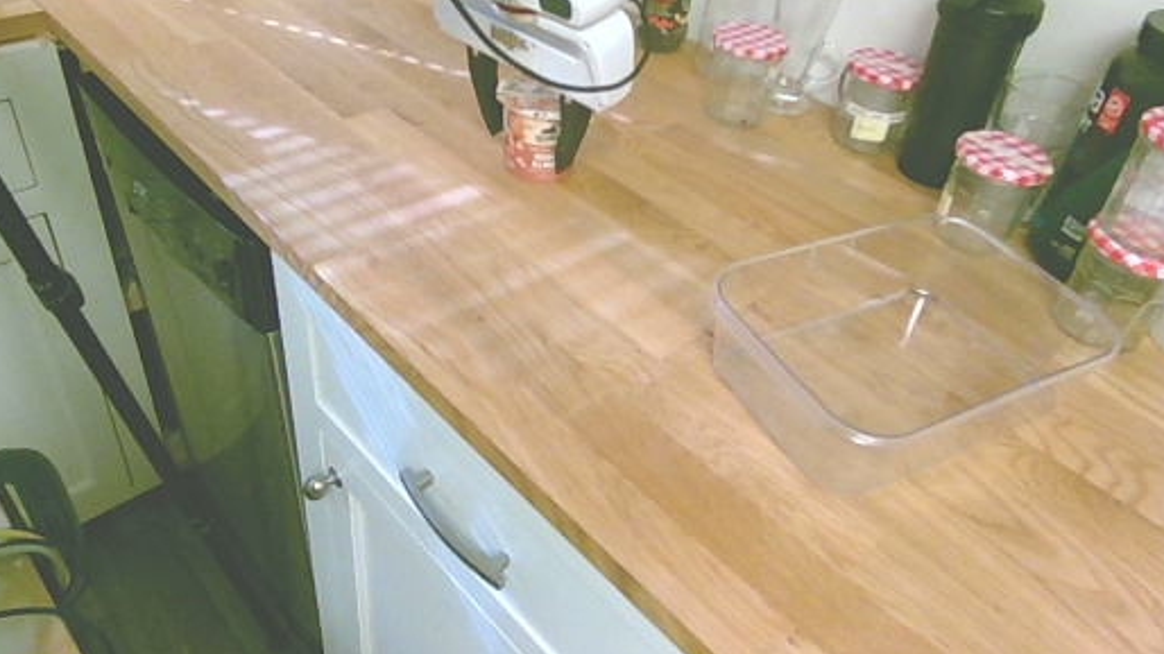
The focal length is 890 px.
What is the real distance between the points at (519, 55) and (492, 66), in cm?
6.1
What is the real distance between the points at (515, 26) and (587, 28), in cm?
8.7
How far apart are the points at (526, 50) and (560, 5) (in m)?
0.08
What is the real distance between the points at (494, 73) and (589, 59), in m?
0.15
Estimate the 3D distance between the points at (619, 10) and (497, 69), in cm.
15.9
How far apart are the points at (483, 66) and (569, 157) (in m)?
0.11
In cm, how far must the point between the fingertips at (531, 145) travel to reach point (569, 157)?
5.2
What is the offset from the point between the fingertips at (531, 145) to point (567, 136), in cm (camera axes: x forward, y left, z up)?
-6.1, -3.4, 0.0
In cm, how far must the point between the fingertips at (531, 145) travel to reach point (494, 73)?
7.5
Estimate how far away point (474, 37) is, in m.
0.77
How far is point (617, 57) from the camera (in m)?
0.69
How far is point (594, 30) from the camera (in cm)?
67.0
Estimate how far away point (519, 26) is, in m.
0.73
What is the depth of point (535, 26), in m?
0.71
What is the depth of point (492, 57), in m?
0.79
